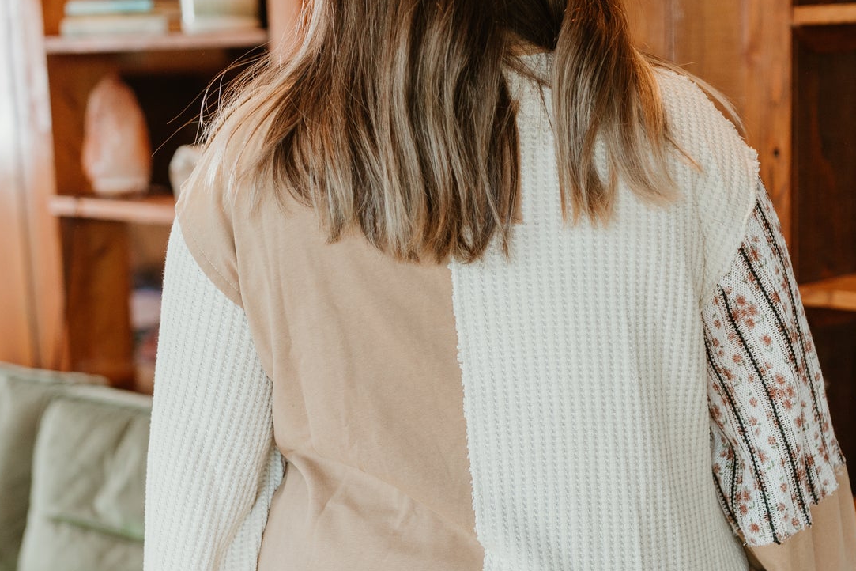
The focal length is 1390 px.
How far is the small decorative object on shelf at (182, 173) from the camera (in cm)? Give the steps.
Opposite edges: (199, 145), (173, 196)
True size: about 10.5 cm
Apparent size = sqrt((199 - 173)^2 + (196 - 145)^2) = 57 px
Distance from the camera = focal length * true size / apparent size = 1390 * 10.5 / 57 = 256.1 cm
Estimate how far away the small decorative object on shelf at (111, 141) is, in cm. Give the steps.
Opposite edges: (116, 75), (116, 194)
True size: about 23.9 cm
Apparent size = 194 - 75 = 119 px
Distance from the camera = focal length * true size / apparent size = 1390 * 23.9 / 119 = 279.2 cm
